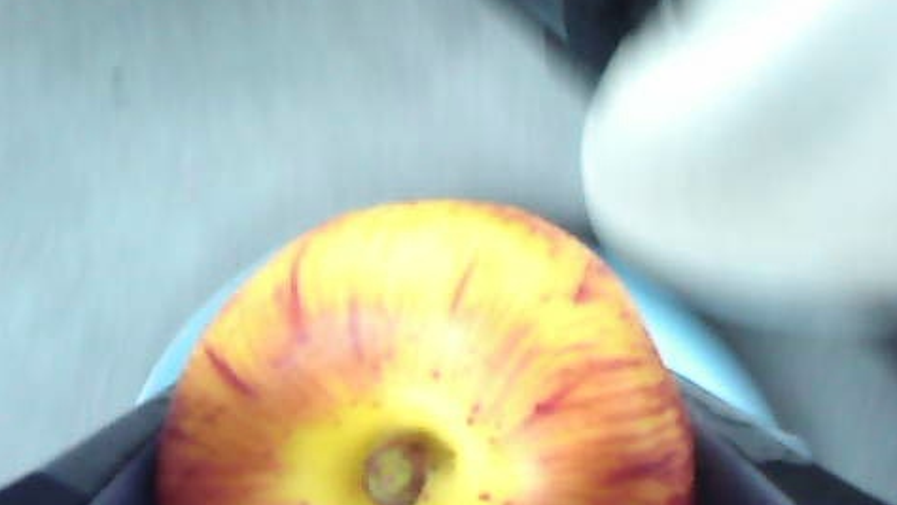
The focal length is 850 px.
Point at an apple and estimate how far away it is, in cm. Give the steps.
Pixel: (428, 420)
Edge pixels: (159, 443), (691, 443)
Span in pixels = 691 - 159 = 532 px
True span ≈ 6.3 cm
Depth = focal length × true span / span in pixels = 850 × 6.3 / 532 = 10.1 cm
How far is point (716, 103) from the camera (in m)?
0.207
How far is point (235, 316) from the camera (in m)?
0.102
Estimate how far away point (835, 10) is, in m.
0.192
